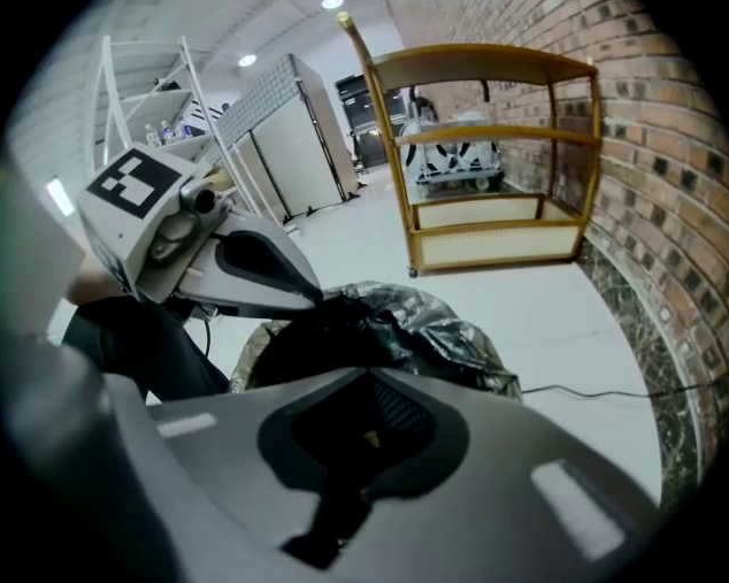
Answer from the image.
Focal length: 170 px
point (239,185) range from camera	3.0 feet.
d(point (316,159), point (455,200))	5.4 feet.
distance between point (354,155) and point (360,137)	1.6 feet.
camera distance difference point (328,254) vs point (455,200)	1.2 feet.
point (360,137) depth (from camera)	11.2 feet.
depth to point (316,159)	5.1 feet.
